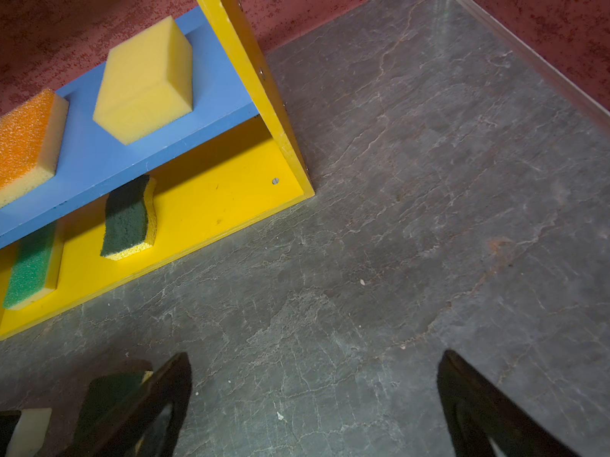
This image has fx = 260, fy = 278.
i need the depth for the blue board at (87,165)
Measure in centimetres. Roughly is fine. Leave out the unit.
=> 24
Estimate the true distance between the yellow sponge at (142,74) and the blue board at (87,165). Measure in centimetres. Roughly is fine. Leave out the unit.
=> 10
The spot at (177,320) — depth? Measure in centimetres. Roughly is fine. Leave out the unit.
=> 31
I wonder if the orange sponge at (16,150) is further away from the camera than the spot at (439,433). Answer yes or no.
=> yes
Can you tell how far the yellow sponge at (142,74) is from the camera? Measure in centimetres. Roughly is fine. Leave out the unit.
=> 21
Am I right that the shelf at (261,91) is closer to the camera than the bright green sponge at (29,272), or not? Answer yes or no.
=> yes
